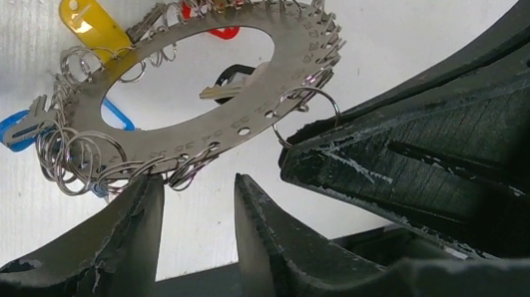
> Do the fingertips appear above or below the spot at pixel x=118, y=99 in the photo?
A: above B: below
B
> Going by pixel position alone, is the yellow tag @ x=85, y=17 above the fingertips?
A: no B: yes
B
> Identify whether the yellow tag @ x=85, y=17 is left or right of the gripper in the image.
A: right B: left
B
